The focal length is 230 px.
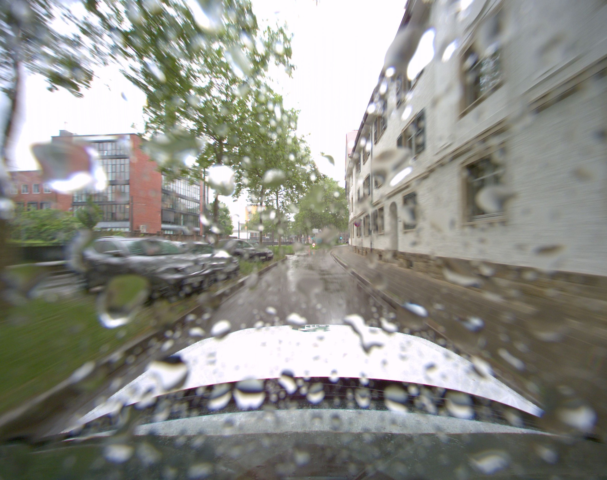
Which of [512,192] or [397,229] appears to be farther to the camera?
[397,229]

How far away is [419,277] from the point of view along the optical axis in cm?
742

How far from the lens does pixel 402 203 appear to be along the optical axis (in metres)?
10.5

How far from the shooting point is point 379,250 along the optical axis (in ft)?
46.1

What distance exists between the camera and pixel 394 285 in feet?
21.1

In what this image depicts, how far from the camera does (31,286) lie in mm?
3961

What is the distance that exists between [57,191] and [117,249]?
4706 cm

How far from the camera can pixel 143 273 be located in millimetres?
4971

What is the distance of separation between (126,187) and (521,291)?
49.9 meters

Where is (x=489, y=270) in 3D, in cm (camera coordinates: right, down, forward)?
(419, 71, 523)

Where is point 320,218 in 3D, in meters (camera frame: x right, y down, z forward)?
(3.03, -4.84, 55.99)

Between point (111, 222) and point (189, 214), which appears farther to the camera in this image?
point (189, 214)

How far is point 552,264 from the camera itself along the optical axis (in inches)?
156

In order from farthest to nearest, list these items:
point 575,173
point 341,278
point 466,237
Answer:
point 341,278, point 466,237, point 575,173

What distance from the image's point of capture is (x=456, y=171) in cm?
646

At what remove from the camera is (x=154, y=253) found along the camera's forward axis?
5197 mm

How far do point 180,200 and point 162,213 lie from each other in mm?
6095

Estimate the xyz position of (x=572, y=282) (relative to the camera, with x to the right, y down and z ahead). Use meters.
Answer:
(4.18, 0.68, 3.58)

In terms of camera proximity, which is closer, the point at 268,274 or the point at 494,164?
the point at 494,164

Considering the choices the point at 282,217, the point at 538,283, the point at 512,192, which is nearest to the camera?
the point at 538,283

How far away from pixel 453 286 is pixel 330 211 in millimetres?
50836

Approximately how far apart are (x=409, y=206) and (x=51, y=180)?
52.4 meters

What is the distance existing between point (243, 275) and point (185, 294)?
2.93m
